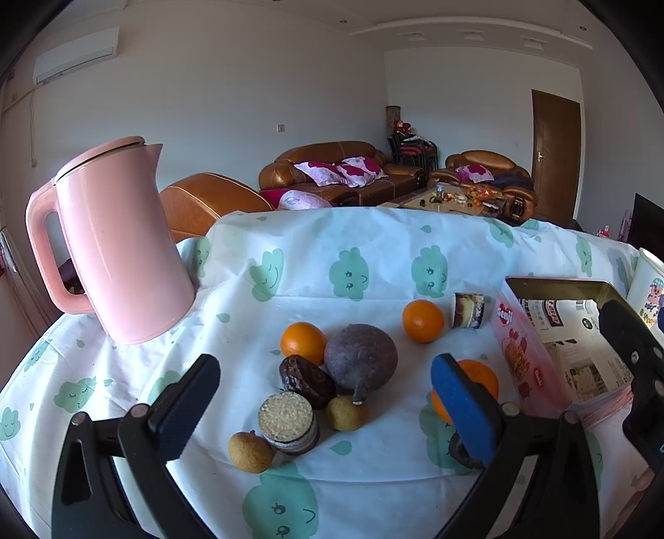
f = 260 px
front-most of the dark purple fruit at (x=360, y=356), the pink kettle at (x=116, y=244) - the dark purple fruit
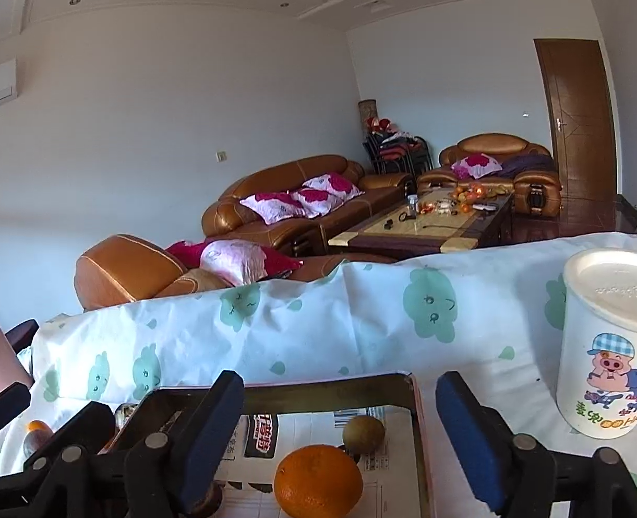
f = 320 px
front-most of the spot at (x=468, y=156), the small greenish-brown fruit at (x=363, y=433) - the small greenish-brown fruit at (x=363, y=433)
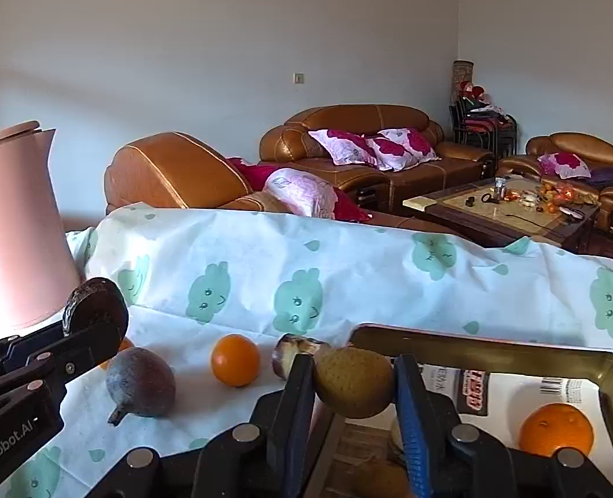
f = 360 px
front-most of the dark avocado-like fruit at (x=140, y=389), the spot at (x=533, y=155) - the dark avocado-like fruit at (x=140, y=389)
